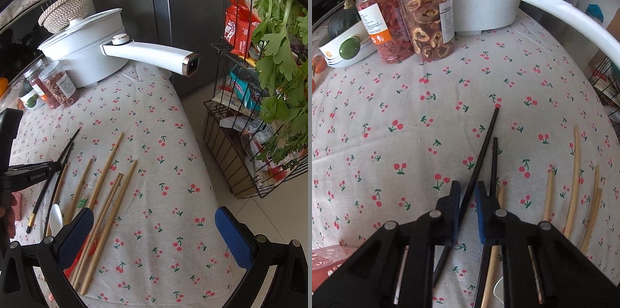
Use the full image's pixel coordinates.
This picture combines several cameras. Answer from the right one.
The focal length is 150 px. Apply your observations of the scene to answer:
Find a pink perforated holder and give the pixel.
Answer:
(314, 262)

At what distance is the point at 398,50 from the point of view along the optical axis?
14.2cm

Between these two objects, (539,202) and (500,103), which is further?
(500,103)

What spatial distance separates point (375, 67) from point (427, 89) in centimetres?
11.1

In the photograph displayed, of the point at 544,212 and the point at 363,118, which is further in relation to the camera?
the point at 363,118

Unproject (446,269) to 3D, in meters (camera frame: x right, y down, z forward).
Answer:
(-0.019, 0.111, 0.107)

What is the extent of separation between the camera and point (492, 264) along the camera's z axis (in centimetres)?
10.6

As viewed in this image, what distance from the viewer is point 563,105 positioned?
0.147m

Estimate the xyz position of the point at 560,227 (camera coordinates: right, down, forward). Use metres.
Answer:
(0.099, 0.078, 0.115)

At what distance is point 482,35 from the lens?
0.174 m

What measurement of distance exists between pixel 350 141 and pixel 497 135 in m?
0.168

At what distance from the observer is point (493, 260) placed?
108mm

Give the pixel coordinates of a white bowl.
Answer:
(334, 49)

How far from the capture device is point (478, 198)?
0.101m

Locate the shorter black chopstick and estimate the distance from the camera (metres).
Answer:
(493, 165), 0.130 metres

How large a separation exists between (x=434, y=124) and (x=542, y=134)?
0.368 ft

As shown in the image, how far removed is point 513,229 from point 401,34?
8.63 inches

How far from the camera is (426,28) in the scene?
0.109m

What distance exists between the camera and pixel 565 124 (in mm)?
142

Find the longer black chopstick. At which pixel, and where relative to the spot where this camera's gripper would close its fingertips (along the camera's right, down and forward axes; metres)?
[482, 153], offset (0.014, -0.031, 0.000)

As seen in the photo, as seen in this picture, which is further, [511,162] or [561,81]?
[561,81]
